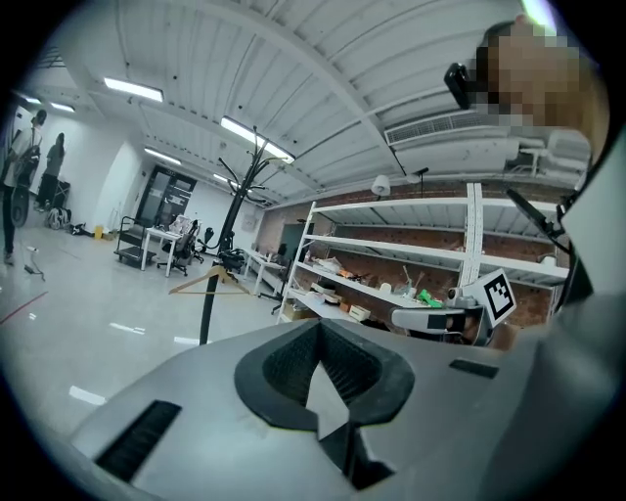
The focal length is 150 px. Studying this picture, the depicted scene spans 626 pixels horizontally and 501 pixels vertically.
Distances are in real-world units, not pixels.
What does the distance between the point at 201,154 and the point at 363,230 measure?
458.2cm

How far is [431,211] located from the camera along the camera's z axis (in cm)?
116.2

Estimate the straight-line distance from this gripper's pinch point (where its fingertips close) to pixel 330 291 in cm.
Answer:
213.5

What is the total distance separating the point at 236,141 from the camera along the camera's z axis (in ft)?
7.096

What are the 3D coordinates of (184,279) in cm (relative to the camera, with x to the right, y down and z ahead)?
(-259.1, 62.1, 233.0)

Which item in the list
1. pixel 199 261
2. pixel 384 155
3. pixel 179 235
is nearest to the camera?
pixel 384 155

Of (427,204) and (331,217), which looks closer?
(427,204)

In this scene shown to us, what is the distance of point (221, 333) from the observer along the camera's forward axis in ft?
4.761

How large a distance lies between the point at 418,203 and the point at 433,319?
1340 millimetres

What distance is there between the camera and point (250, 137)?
67.73 inches

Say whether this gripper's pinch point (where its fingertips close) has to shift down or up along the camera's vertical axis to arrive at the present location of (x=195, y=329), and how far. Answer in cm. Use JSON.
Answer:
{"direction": "down", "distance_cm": 88.2}

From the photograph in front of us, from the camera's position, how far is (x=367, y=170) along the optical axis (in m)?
2.419

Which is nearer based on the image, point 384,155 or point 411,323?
point 411,323

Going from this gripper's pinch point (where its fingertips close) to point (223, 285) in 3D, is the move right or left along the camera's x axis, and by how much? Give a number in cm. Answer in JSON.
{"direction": "left", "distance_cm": 204.1}

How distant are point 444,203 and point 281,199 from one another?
4.860m

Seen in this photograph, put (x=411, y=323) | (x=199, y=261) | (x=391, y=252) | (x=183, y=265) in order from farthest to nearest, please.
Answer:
(x=199, y=261) → (x=183, y=265) → (x=391, y=252) → (x=411, y=323)

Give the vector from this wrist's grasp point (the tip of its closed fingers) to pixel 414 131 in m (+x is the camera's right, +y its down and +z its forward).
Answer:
(1.023, -1.268, 1.010)

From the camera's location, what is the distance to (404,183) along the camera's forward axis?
1849 millimetres

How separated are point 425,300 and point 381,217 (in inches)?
44.97

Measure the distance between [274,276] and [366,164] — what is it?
3260 millimetres

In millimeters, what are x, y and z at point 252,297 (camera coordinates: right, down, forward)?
(-1299, 1043, 2859)

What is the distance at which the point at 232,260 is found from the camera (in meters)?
3.227

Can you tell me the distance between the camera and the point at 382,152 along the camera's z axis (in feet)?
6.067

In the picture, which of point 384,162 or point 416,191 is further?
point 384,162

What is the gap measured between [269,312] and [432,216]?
9.101ft

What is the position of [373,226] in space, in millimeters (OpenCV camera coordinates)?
(873, -325, 2119)

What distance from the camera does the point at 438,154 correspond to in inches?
46.12
